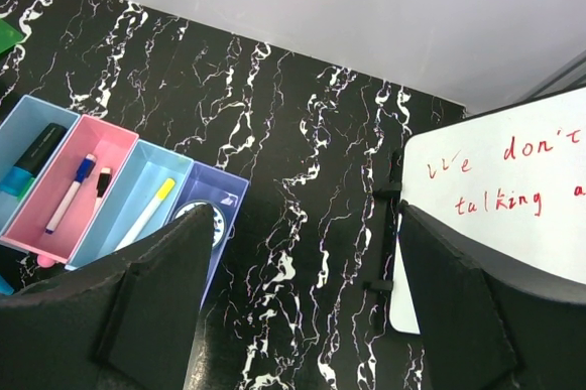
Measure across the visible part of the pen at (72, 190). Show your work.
True size ≈ 11.0 cm
Edge pixels: (48, 233), (93, 155)
Size in the image = √((93 − 48)² + (233 − 155)²) = 90 px
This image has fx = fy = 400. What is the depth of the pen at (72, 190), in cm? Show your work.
Distance = focal length × true size ÷ size in the image = 400 × 11.0 ÷ 90 = 48.9 cm
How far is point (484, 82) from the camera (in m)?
0.649
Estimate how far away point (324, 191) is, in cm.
59.5
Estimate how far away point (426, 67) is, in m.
0.644
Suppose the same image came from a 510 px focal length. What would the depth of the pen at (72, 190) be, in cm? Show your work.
Distance = focal length × true size ÷ size in the image = 510 × 11.0 ÷ 90 = 62.3 cm
